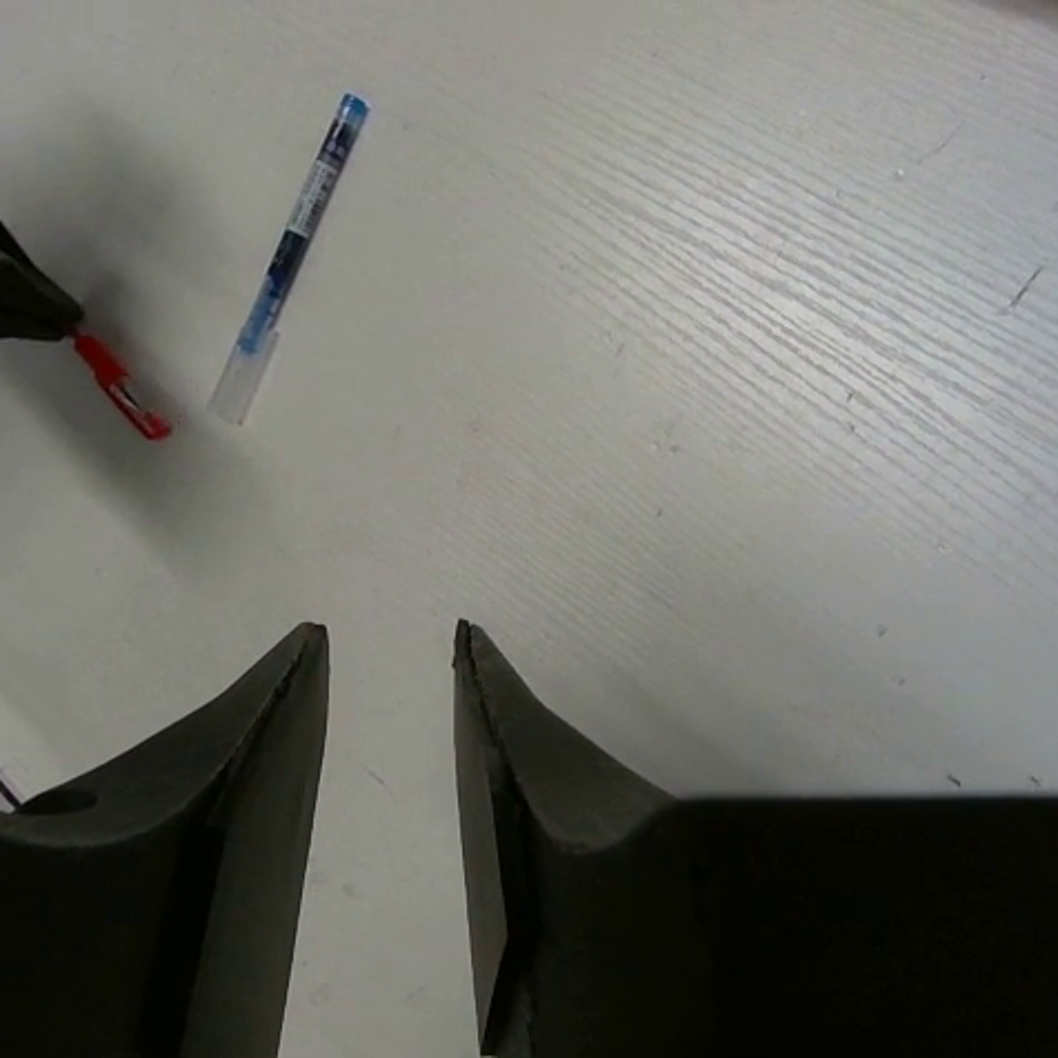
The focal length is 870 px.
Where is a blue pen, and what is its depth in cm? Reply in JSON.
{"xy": [252, 354], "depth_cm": 37.7}
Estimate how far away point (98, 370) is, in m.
0.406
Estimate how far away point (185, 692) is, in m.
0.404
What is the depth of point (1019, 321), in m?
0.264
